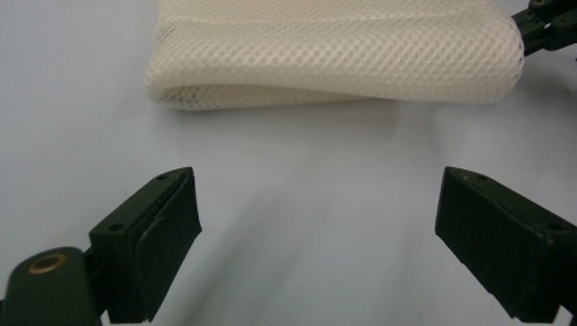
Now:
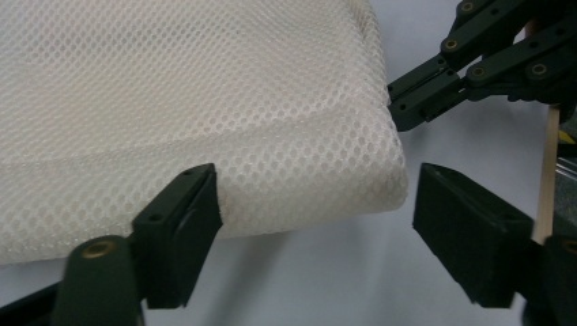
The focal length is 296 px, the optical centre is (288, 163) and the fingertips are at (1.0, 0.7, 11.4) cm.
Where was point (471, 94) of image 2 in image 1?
[551, 42]
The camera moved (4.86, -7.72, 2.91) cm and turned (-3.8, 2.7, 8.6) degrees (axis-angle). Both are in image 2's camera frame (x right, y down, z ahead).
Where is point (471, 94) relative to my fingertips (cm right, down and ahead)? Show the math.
Same point in image 1: (551, 42)
Lens distortion: small
With the camera's turn undone = (551, 42) rotated by (3.8, -2.7, -8.6) degrees = (513, -14)
Shift in y = -14 − 94 = -108 px
Pixels from centre = -14 − 163 = -177 px
Depth = (focal length × move down − pixels from centre × move ahead) / shift = (296 × (-7.72) − (-177) × 2.91) / (-108) = (-2285.12 − (-515.07)) / (-108) = -1770.05 / (-108) = 16.4 cm
Right of the camera = (x − centre x) × depth / focal length = (471 − 288) × 16.4 / 296 = 10.1 cm
Down from the camera = (y − centre y) × depth / focal length = (94 − 163) × 16.4 / 296 = -3.8 cm
From the fingertips = (right, down, depth) − fingertips = (10.1, -3.8, 16.4) − (1.0, 0.7, 11.4) = (9.1, -4.5, 5.0) cm
Between the fingers? no
